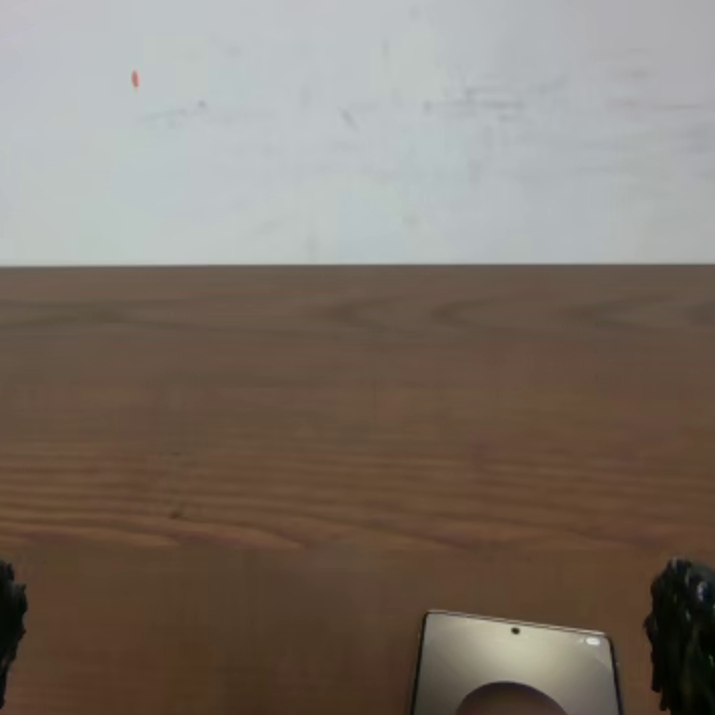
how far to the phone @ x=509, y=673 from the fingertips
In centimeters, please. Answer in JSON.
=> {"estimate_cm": 19.1}
